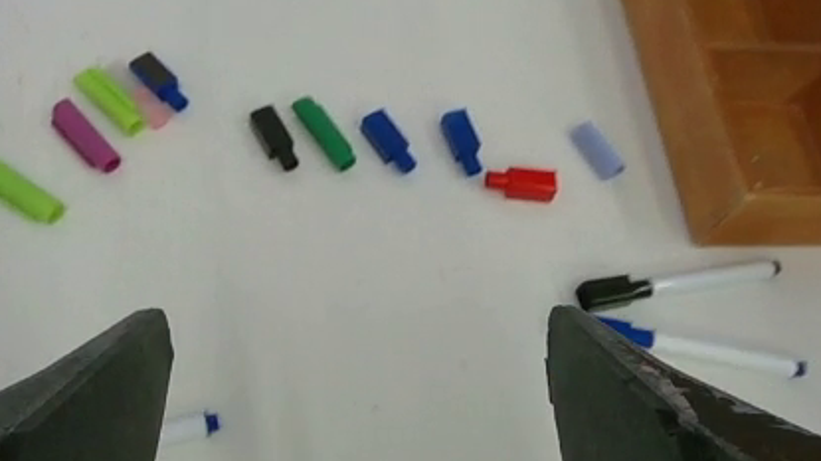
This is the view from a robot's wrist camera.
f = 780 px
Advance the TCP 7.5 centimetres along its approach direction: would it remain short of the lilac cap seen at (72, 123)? Yes.
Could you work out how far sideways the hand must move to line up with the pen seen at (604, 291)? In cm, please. 10.9 centimetres right.
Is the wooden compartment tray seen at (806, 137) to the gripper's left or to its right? Right.
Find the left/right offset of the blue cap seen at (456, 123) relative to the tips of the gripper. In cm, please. 4.7 centimetres right.
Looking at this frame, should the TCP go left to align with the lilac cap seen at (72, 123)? Yes.
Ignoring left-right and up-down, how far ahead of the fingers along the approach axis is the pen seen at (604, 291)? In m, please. 0.116 metres.
